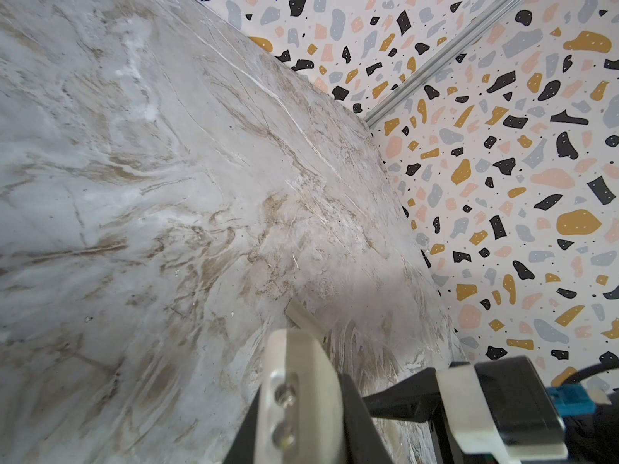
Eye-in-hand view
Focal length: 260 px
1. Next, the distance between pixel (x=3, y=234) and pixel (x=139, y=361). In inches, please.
around 4in
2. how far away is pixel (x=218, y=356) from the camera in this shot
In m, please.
around 0.21m
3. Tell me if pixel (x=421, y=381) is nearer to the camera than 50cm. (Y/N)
Y
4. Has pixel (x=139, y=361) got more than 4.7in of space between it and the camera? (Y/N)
Y
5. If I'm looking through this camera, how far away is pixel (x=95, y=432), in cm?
around 14cm
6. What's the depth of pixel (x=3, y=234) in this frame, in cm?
around 15cm
